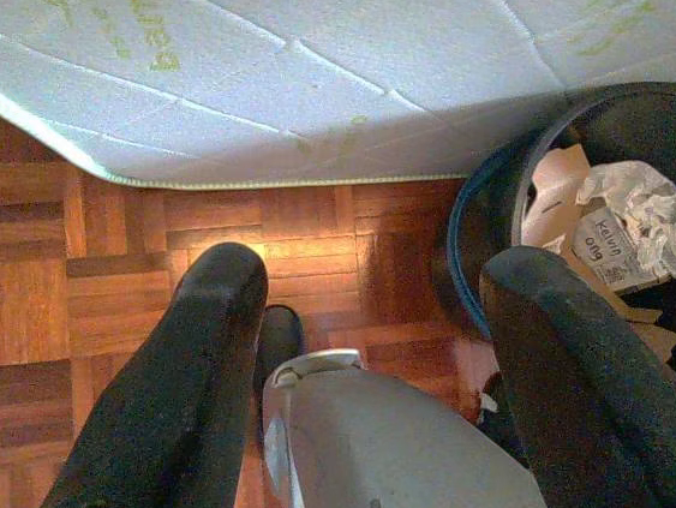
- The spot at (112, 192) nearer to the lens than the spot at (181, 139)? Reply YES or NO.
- NO
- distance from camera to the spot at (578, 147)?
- The spot at (578, 147) sits about 50.9cm away.
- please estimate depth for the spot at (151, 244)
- Estimated at 61.0cm.
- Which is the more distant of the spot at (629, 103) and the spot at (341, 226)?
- The spot at (341, 226) lies farther out.
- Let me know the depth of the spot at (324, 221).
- Roughly 64.6cm from the viewpoint.
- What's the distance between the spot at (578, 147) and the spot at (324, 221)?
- About 31.0cm, straight-line.
